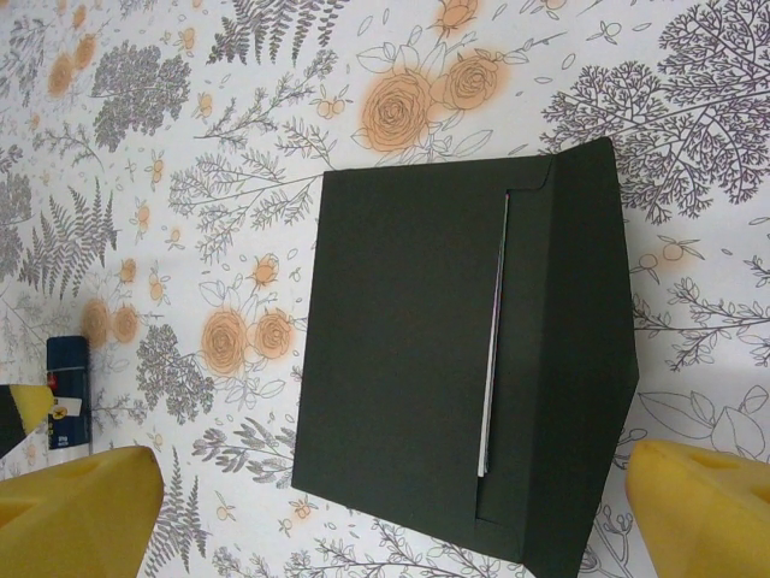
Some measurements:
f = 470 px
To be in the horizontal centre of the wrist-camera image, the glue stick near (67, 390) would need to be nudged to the right.
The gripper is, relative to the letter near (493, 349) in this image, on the left.
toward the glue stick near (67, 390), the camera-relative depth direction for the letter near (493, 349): farther
